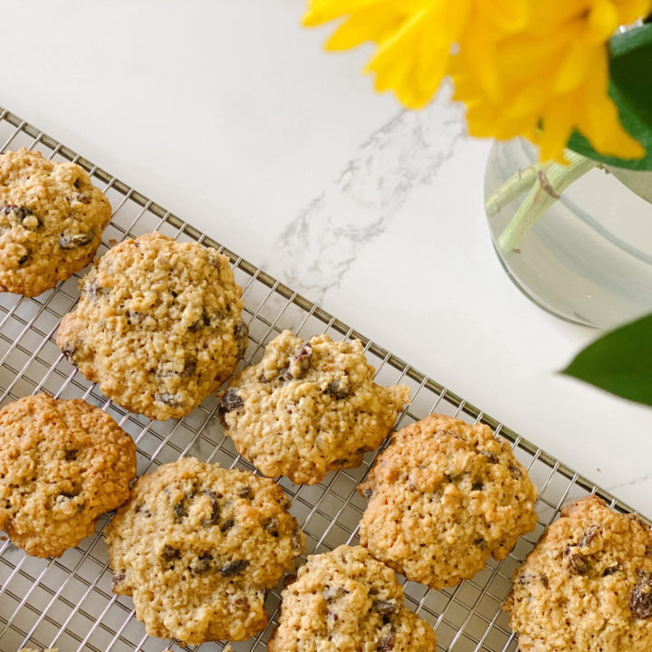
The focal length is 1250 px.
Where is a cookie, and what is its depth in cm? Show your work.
Location: (203, 551)
Opposite edges: (116, 592), (288, 507)
Span in the image = √((288 - 116)² + (592 - 507)²) = 192 px
Physical span ≈ 7.4 cm
Depth = focal length × physical span / span in the image = 1250 × 7.4 / 192 = 48.2 cm
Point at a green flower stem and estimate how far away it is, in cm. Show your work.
Location: (543, 196)
Opposite edges: (499, 247), (581, 155)
Span in the image = √((581 - 499)² + (247 - 155)²) = 123 px
Physical span ≈ 4.5 cm
Depth = focal length × physical span / span in the image = 1250 × 4.5 / 123 = 45.7 cm
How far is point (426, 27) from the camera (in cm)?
27.9
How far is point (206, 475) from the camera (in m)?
0.489
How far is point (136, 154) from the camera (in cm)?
54.9
